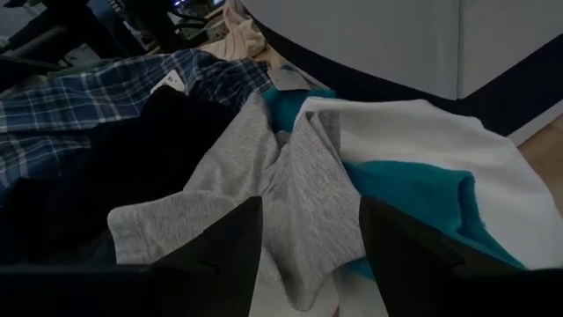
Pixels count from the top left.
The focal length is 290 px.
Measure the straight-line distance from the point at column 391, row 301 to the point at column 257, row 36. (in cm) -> A straight line from the point at column 391, row 301 to the point at column 257, row 36 would be 46.9cm long.
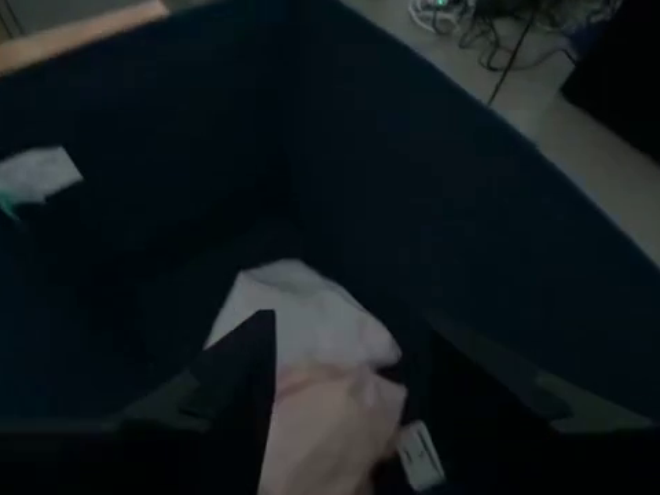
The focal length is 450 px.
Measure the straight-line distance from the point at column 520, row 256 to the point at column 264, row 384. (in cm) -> A straight line from the point at column 520, row 256 to the point at column 264, row 384 would be 25.0cm long.
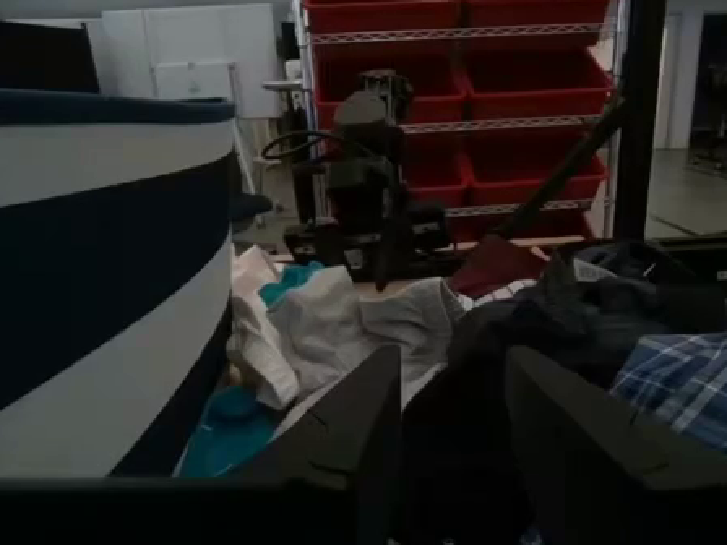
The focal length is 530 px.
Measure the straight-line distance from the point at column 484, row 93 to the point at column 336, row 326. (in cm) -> A straight line from the point at column 484, row 93 to the point at column 336, row 326 would be 173.5cm long.
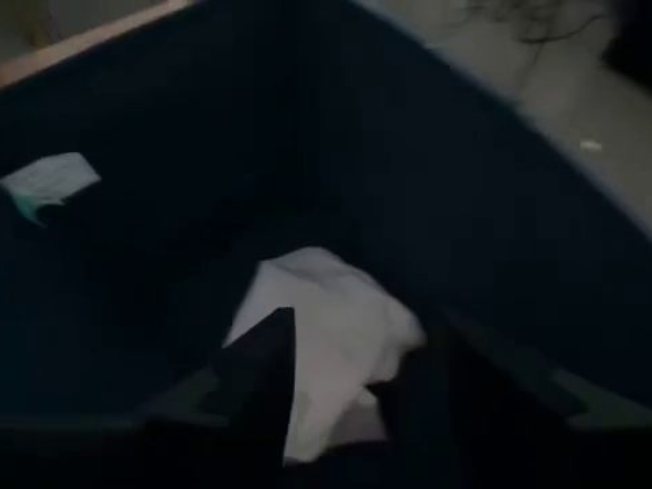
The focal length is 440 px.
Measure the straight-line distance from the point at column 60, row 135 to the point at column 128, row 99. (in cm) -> A straight line from the point at column 60, row 135 to the point at column 128, row 99 would be 5.1cm long.
